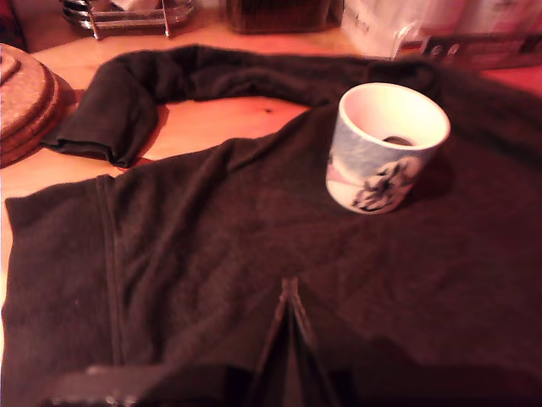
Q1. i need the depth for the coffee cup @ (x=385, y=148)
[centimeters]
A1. 26.9 cm from the camera.

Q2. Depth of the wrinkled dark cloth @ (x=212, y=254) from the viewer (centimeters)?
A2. It's roughly 28.1 cm from the lens.

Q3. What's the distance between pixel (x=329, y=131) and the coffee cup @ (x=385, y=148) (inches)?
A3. 4.4 in

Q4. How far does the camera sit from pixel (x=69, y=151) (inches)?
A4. That's 13.3 in.

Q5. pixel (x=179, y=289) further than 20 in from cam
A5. no

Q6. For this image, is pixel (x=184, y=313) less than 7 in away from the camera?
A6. no

